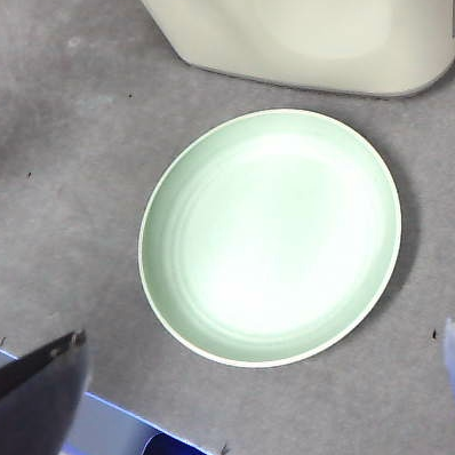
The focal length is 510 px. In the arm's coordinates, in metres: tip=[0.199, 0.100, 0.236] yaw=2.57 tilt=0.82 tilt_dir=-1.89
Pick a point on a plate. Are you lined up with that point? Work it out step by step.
Plate: pixel (269, 240)
Where the gripper would land if it went straight down: (359, 421)
Gap right in the image ≈ -0.059 m
Gap up in the image ≈ 0.131 m
Image right, in the arm's axes = (cos(yaw), sin(yaw)) = (cos(2.57), sin(2.57)) = (-0.841, 0.541)
Image up, in the arm's axes = (-sin(yaw), cos(yaw)) = (-0.541, -0.841)
Move = gap right × image right + gap up × image up = -0.059 × (-0.841, 0.541) + 0.131 × (-0.541, -0.841) = (-0.021, -0.142) m
Goal = tip + move = (0.199, 0.100) + (-0.021, -0.142) = (0.178, -0.042) m
Length of the move = √((-0.021)² + (-0.142)²) = 0.144 m
Lined up (within 0.02 m)? 0.144 ≥ 0.02, so no
